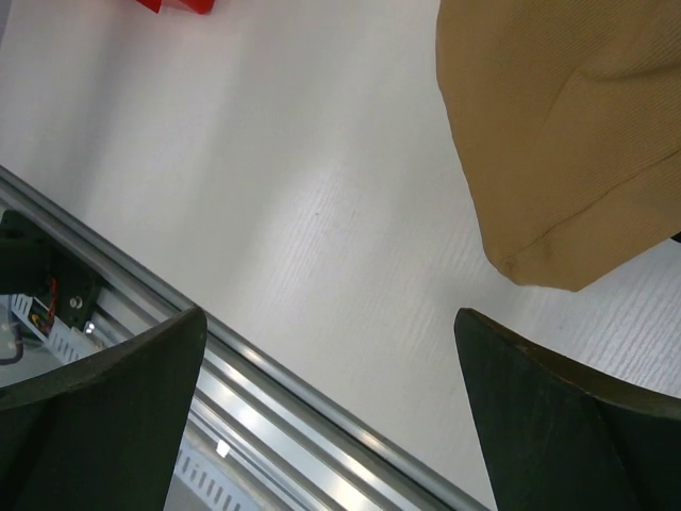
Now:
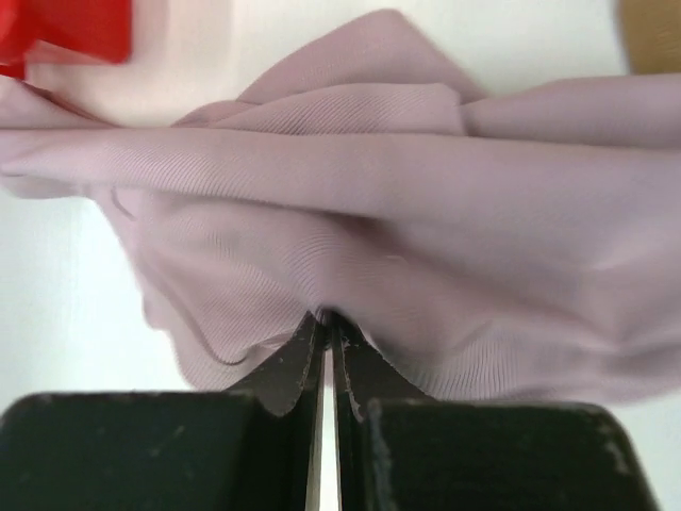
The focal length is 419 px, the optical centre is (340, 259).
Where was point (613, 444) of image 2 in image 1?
on the gripper
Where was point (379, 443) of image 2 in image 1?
on the gripper
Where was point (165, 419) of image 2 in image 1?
on the gripper
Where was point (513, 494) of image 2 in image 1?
on the gripper
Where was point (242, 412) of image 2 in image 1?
on the gripper
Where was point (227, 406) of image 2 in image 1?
on the gripper
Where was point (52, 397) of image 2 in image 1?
on the gripper
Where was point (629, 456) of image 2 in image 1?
on the gripper
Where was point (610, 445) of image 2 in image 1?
on the gripper
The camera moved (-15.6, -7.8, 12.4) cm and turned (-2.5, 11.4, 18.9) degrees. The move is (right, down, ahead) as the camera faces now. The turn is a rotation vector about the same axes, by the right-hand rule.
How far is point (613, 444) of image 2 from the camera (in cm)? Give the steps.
Match in image 1: it moves with the camera, so can't triangulate
Depth ≈ 3.2 cm
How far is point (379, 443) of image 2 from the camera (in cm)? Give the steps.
Match in image 1: it moves with the camera, so can't triangulate
Depth ≈ 3.2 cm
